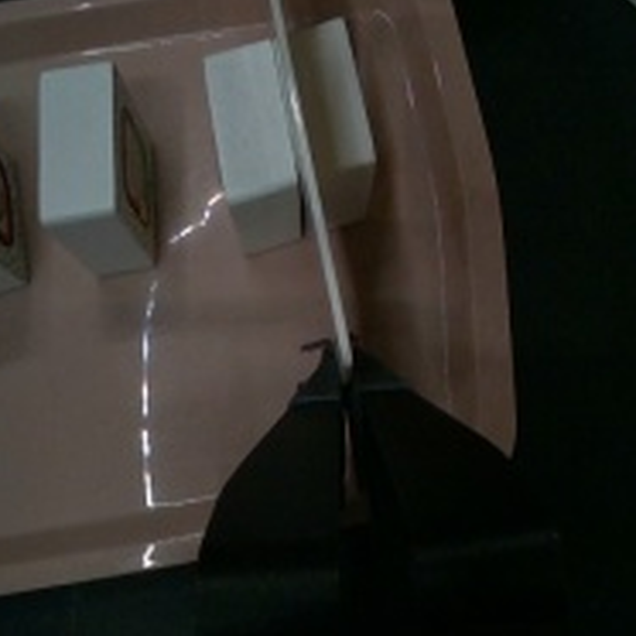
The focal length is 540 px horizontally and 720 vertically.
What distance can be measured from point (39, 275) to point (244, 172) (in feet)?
0.250

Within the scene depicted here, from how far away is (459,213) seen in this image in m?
0.166

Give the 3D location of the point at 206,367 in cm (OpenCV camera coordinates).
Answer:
(-3.3, 1.1, 16.3)

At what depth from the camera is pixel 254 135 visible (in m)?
0.136

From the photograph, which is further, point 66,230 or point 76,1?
point 76,1

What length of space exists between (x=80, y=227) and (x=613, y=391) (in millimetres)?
160

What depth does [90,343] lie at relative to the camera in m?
0.164

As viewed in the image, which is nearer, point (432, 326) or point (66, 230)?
point (66, 230)

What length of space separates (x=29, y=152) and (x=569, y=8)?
18.8cm

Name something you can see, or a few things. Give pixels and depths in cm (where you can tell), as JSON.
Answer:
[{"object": "pink tray", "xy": [107, 459], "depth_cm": 16.0}, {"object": "thin blade", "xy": [299, 128]}]

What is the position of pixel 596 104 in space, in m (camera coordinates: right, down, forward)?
(0.097, -0.056, 0.182)

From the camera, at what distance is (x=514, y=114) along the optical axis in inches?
7.13

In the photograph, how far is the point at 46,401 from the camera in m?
0.162

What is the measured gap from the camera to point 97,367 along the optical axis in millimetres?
163

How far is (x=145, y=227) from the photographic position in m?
0.157

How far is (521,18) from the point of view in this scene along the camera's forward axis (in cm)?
18.6

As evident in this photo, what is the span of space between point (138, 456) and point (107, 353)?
0.025 meters
